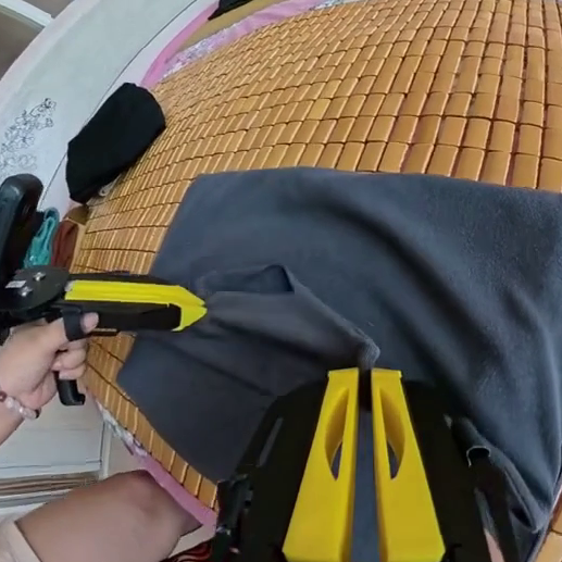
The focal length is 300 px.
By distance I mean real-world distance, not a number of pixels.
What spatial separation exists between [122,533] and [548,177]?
693 millimetres

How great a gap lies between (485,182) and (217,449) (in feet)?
1.225

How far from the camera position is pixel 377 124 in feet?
1.116

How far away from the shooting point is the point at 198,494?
0.298 meters

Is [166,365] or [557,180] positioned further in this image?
[166,365]

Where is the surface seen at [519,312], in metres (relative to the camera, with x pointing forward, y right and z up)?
(0.168, 0.162, -0.012)

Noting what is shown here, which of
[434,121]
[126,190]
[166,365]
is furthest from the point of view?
[126,190]

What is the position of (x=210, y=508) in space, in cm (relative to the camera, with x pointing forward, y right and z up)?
(28.0, -9.5, -24.2)

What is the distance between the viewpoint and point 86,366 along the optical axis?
1.816 feet

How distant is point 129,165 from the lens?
0.757 m

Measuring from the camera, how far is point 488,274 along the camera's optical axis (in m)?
0.196

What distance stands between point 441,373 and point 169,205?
50.5 centimetres

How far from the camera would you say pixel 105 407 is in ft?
1.531

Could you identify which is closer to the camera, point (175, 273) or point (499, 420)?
point (499, 420)

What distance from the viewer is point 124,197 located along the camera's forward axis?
712 millimetres

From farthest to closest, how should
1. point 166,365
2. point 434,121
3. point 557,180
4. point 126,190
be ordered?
point 126,190 → point 166,365 → point 434,121 → point 557,180

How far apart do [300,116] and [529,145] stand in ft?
0.984

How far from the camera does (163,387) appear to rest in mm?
369

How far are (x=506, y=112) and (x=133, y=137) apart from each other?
0.777m

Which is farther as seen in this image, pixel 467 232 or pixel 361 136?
pixel 361 136

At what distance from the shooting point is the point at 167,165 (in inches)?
24.01

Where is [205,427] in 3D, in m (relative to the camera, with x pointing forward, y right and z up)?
(0.306, -0.088, -0.151)

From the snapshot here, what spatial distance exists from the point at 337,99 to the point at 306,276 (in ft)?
0.904
